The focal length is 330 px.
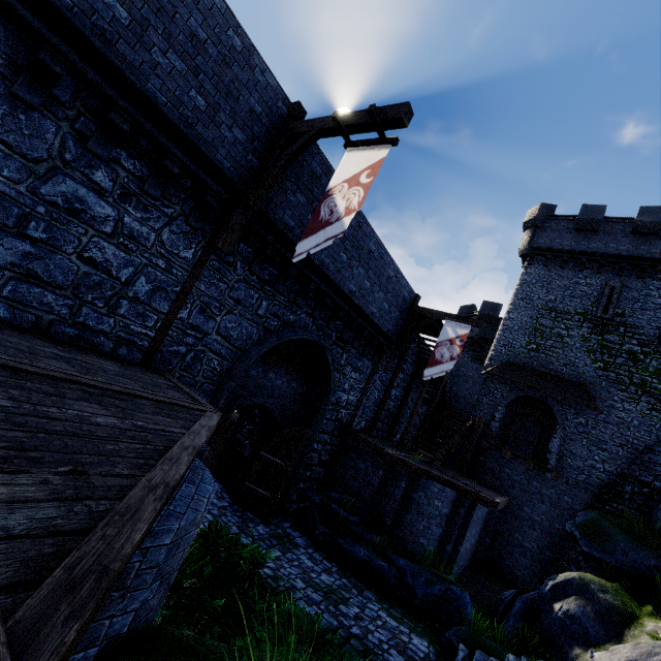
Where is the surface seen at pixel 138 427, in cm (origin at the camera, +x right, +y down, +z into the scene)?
(-221, 112, 382)

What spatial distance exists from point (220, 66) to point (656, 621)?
19474 mm

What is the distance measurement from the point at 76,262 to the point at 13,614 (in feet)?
20.1

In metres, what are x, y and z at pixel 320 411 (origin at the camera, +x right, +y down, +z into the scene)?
(-0.38, 3.16, 12.88)

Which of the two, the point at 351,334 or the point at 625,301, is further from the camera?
the point at 625,301

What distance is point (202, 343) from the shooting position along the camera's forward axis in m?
8.31

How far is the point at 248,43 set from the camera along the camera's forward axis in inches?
265

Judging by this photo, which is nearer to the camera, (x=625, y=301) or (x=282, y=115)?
(x=282, y=115)

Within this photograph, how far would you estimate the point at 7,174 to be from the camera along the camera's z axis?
16.4 ft

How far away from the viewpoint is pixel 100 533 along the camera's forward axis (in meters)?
1.92

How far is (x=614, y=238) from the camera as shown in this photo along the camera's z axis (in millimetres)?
21203

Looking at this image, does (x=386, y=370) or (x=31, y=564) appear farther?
(x=386, y=370)

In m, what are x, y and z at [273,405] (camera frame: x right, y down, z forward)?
(-2.07, 2.71, 11.96)

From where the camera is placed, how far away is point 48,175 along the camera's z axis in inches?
211

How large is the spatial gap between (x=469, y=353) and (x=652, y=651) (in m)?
22.9

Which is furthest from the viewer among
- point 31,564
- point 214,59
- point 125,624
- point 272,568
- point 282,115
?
point 272,568

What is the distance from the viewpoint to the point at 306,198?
9008 mm

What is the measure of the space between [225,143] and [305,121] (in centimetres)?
183

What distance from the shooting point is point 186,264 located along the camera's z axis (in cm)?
745

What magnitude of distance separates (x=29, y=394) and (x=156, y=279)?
414cm

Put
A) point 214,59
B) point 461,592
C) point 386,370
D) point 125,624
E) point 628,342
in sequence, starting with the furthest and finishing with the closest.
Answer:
point 628,342, point 386,370, point 461,592, point 214,59, point 125,624

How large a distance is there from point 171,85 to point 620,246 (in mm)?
25894

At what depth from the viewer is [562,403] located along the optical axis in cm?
1969
